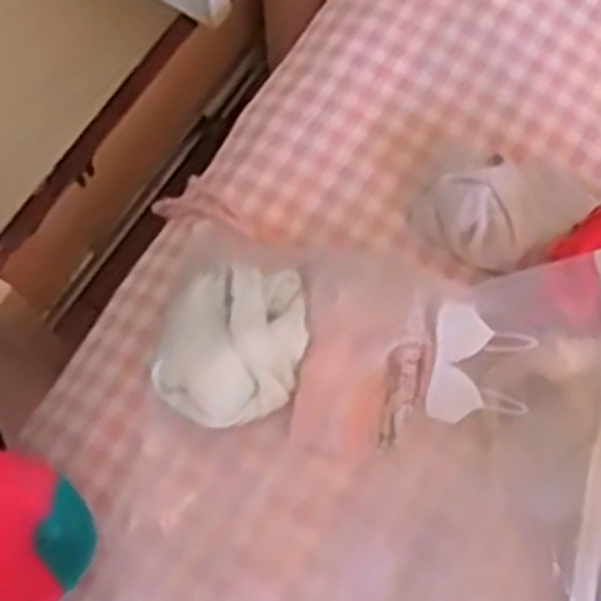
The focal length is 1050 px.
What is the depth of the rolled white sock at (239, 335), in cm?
51.4
